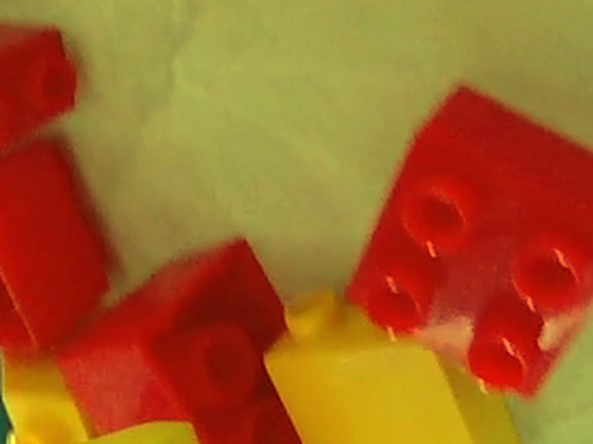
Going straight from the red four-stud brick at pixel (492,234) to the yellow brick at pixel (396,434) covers 5 cm.
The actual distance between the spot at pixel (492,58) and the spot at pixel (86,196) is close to 8 cm.
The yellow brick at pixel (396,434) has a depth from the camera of 14 cm.
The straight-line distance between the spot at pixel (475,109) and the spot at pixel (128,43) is 6 cm.
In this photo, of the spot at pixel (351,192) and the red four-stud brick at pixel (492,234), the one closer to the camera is the red four-stud brick at pixel (492,234).
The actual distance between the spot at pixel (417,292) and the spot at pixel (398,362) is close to 2 cm.
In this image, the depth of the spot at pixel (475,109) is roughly 12 cm.
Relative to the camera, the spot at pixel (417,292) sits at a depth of 11 cm.
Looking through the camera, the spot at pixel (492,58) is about 12 cm away.
